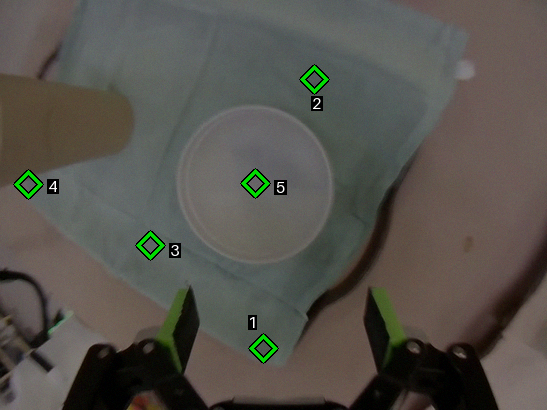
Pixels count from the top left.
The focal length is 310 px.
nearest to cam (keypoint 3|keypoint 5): Keypoint 5
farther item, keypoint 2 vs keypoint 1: Keypoint 1
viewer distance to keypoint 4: 12.7 inches
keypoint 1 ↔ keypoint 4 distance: 14.4 inches
